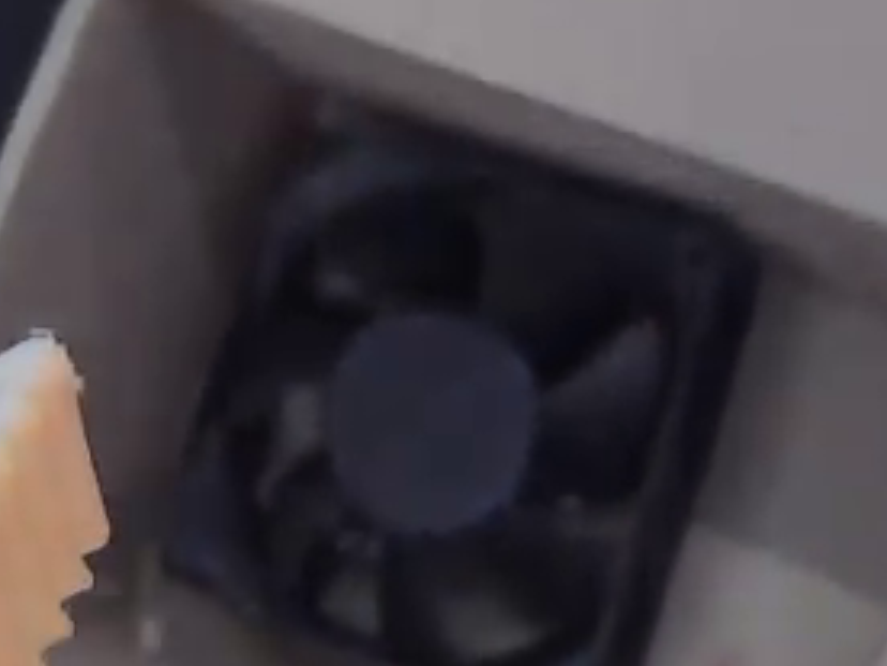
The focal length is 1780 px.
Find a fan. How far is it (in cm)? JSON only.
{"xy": [464, 439], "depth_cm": 31.5}
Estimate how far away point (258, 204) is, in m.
0.359
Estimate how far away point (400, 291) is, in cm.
33.1
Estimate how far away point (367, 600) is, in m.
0.319
